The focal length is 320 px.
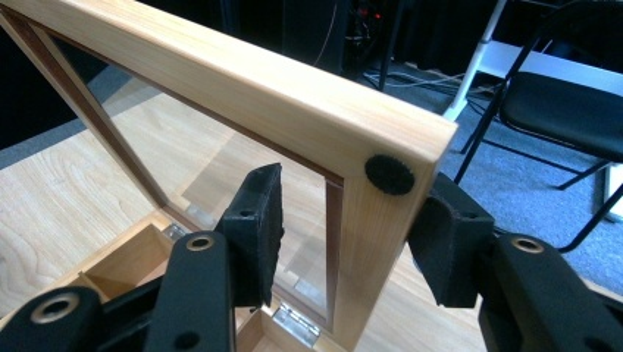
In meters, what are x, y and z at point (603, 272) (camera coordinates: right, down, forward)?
(0.970, 0.316, 1.050)

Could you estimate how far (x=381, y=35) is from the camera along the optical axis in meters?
1.737

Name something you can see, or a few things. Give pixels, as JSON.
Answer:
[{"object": "black round bumper", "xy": [390, 173]}]

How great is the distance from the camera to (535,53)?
4.551ft

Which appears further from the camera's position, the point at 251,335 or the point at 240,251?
the point at 251,335

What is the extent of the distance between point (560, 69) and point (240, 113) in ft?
5.449

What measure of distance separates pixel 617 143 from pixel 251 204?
1.144 m

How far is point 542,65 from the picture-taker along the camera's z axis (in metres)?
1.321

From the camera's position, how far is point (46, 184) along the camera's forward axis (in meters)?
0.427

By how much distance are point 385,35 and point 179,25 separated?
6.057 ft

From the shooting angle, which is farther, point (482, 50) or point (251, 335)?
point (482, 50)

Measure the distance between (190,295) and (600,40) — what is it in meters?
1.050

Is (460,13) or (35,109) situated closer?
(35,109)

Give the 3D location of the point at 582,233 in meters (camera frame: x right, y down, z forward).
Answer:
(0.864, 0.182, 1.003)

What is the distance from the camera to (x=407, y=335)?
318 mm

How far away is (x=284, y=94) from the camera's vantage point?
0.068 m

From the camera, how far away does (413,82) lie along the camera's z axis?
1.865 m

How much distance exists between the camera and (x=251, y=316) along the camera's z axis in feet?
0.822
